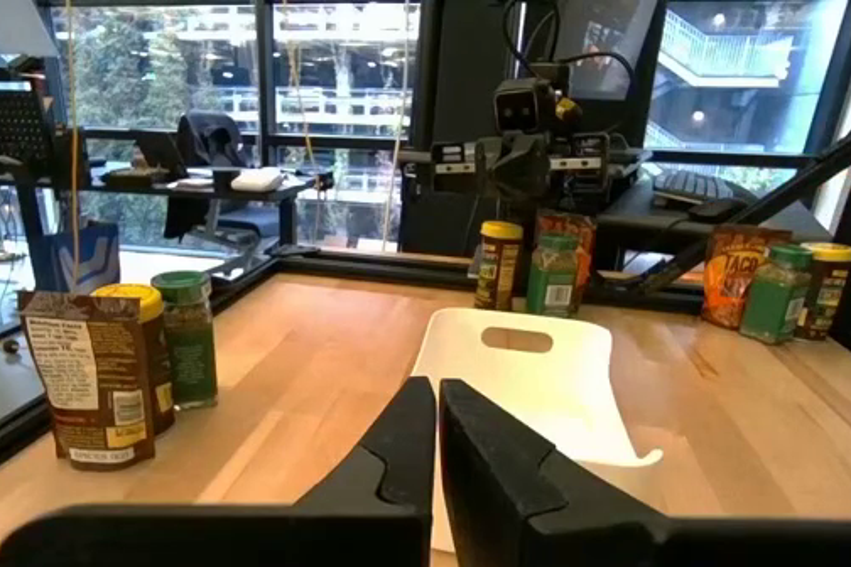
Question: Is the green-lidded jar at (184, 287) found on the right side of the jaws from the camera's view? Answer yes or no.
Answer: No.

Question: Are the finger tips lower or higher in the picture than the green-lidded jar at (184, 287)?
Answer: Lower.

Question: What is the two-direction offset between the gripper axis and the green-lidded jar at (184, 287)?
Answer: Left: 152mm and down: 70mm.

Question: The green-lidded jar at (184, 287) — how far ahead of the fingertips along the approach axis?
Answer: 295mm.

